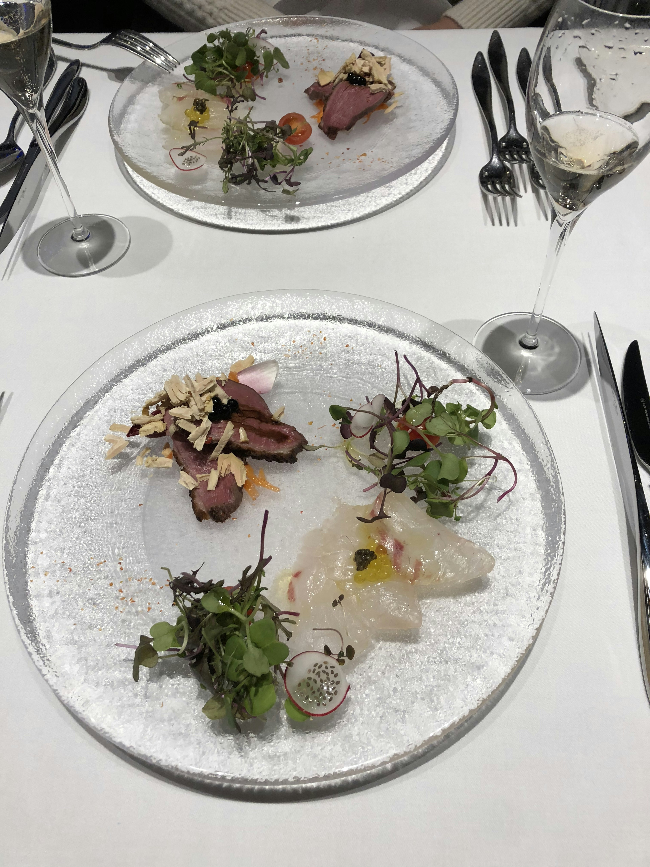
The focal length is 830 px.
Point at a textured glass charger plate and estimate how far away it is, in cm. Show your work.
Location: (329, 165)
Edge pixels: (119, 154), (457, 107)
Size in the image = sqrt((457 - 119)^2 + (154 - 107)^2) = 341 px
Actual size ≈ 27.7 cm
Distance = focal length * actual size / size in the image = 830 * 27.7 / 341 = 67.4 cm
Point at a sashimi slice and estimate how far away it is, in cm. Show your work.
Location: (381, 579)
Edge pixels: (288, 607), (466, 539)
Size in the image = sqrt((466 - 288)^2 + (607 - 539)^2) = 191 px
Actual size ≈ 10.3 cm
Distance = focal length * actual size / size in the image = 830 * 10.3 / 191 = 44.8 cm
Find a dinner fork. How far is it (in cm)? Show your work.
Location: (496, 164)
Edge pixels: (478, 53), (501, 195)
Size in the image = sqrt((501 - 478)^2 + (195 - 53)^2) = 144 px
Actual size ≈ 11.6 cm
Distance = focal length * actual size / size in the image = 830 * 11.6 / 144 = 66.9 cm
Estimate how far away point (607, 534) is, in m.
0.486
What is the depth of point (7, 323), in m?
0.595
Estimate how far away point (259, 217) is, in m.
0.644
